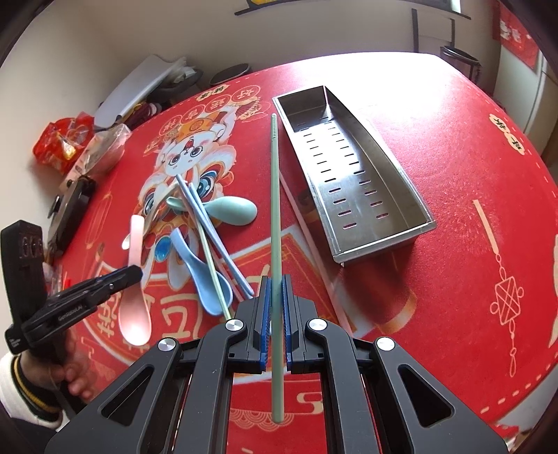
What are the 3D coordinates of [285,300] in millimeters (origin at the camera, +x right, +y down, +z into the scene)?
(5, 32, 97)

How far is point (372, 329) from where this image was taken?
0.161 m

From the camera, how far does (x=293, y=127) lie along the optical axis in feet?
1.008

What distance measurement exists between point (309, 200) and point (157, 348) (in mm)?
211

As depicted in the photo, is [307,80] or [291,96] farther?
[307,80]

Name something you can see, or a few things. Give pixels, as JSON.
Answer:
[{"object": "green chopstick", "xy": [275, 195]}]

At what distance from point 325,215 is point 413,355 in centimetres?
15.1

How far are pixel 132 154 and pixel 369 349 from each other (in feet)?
2.129

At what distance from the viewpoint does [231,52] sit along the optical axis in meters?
0.892

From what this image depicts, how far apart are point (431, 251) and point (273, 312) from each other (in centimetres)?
17.1

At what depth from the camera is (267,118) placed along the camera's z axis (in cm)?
34.3

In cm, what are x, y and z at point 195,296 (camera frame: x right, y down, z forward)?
(-9.1, 7.3, 22.7)

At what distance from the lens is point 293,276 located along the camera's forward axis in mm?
207

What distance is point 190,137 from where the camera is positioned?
1.298 feet

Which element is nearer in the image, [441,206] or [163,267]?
[441,206]

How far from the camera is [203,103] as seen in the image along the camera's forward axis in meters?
0.471

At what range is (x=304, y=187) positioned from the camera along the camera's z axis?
25.0cm
